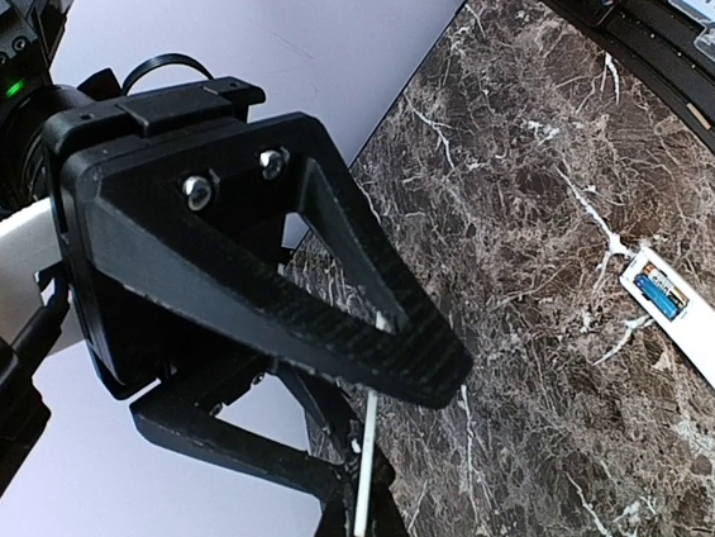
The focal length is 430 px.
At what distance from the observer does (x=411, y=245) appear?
0.561 metres

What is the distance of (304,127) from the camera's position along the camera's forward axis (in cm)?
10.4

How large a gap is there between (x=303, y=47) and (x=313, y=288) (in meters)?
0.419

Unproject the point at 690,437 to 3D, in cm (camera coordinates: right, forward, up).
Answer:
(23.9, 23.1, -12.0)

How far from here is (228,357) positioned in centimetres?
14.1

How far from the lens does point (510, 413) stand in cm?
38.1

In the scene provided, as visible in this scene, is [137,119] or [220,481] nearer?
[137,119]

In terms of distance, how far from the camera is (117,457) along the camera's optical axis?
56.2cm

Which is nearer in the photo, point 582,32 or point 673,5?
point 673,5

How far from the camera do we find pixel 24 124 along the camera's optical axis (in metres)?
0.131

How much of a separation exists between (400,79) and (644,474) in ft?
2.189

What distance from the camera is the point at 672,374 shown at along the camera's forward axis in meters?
0.255

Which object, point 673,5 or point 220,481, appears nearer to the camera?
point 673,5

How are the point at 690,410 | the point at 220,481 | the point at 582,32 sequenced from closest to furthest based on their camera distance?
the point at 690,410, the point at 582,32, the point at 220,481

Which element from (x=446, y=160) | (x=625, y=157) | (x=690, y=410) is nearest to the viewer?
(x=690, y=410)

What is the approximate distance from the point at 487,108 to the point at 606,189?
0.194 meters

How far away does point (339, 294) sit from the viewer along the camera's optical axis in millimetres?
703

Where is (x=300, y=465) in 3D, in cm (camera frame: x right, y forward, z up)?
(-1.6, 11.3, -5.5)

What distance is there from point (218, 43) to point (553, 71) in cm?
48.1

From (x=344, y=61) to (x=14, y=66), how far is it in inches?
23.77

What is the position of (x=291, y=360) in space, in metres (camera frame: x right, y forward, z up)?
(-0.012, 0.076, -0.016)

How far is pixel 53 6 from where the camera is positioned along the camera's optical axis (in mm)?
140

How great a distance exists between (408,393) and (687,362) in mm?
291
